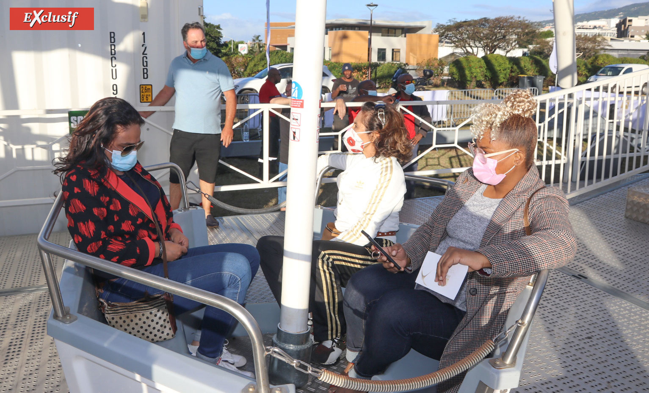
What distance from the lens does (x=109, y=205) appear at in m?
2.37

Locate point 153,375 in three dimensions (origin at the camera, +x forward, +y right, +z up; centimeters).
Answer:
(174, -56, -58)

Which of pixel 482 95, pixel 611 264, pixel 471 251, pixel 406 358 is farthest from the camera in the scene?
pixel 482 95

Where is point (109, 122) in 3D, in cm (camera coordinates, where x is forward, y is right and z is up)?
(247, -100, 34)

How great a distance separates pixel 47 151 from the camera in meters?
5.22

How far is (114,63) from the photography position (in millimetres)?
5254

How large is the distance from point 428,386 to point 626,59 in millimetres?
39240

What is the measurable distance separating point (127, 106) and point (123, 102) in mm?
26

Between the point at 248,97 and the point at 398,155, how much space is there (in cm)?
928

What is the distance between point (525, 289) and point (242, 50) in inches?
1313

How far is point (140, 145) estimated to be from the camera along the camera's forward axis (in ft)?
8.63

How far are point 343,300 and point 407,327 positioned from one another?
54 centimetres

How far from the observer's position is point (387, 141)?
10.6 ft

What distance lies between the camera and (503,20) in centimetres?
4950

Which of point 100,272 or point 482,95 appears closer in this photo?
point 100,272

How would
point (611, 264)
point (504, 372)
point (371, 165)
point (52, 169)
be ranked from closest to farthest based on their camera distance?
point (504, 372) → point (371, 165) → point (611, 264) → point (52, 169)

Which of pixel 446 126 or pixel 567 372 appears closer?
pixel 567 372

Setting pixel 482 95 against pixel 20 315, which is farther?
pixel 482 95

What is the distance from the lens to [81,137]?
2434mm

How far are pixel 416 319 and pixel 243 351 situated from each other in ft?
4.09

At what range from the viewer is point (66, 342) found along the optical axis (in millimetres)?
1920

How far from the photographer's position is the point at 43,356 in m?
3.01

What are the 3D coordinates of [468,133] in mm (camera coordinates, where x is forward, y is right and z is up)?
(12125, 3267, 1441)
